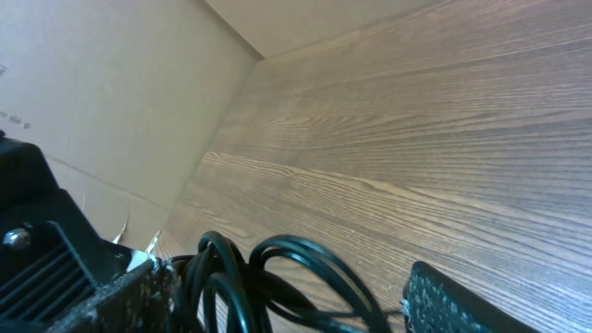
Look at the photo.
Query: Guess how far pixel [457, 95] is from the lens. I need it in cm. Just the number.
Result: 43.1
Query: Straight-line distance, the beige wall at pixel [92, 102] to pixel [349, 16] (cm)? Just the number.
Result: 74.2
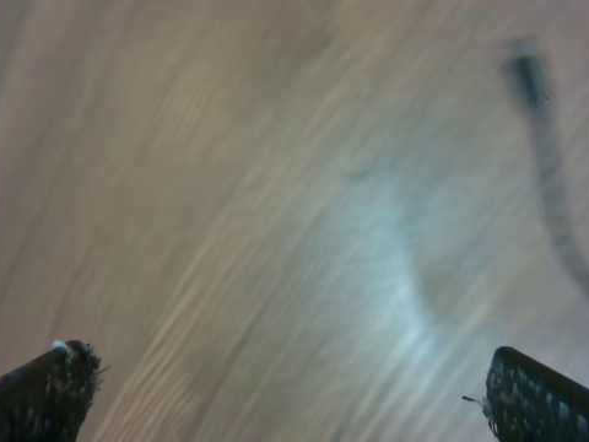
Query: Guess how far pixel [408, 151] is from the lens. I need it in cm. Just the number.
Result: 24.9
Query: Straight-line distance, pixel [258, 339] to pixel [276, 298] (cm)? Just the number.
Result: 3.5
